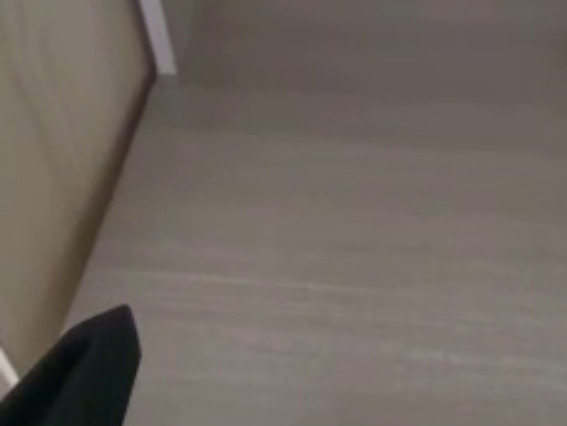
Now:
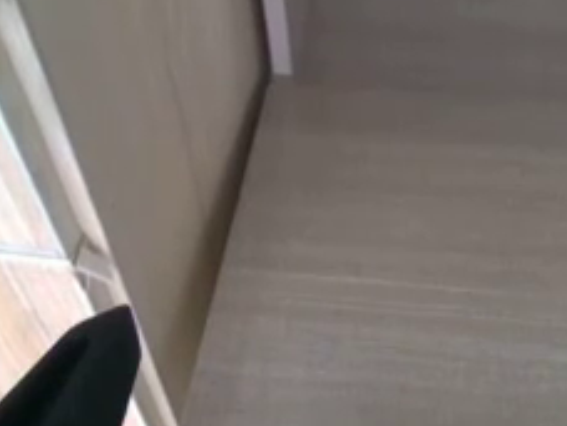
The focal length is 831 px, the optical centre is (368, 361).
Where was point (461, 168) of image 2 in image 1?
[339, 166]
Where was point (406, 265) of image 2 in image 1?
[273, 263]
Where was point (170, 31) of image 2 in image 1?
[12, 30]
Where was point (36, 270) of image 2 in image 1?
out of view
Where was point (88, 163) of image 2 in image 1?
out of view
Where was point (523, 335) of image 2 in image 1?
[383, 332]
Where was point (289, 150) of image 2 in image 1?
[168, 150]
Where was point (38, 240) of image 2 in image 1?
out of view
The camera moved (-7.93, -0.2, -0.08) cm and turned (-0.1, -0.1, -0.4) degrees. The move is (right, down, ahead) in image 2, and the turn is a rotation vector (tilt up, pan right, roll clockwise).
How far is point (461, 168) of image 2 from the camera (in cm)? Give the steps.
Same point in image 1: (339, 166)
Lens distortion: small
With the camera's turn undone = (339, 166) rotated by (0.1, 0.1, 0.4) degrees = (342, 164)
Disparity in x = 342 - 461 = -119 px
Pixels from centre = 342 - 368 = -26 px
Depth = (focal length * move right - pixels from centre * move ahead) / disparity = (831 * (-7.93) - (-26) * (-0.08)) / (-119) = (-6589.83 - 2.08) / (-119) = -6591.91 / (-119) = 55.4 cm
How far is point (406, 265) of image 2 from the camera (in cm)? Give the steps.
Same point in image 1: (273, 263)
Lens distortion: small
With the camera's turn undone = (273, 263) rotated by (0.1, 0.1, 0.4) degrees = (275, 261)
Disparity in x = 275 - 406 = -131 px
Pixels from centre = 275 - 368 = -93 px
Depth = (focal length * move right - pixels from centre * move ahead) / disparity = (831 * (-7.93) - (-93) * (-0.08)) / (-131) = (-6589.83 - 7.44) / (-131) = -6597.27 / (-131) = 50.4 cm
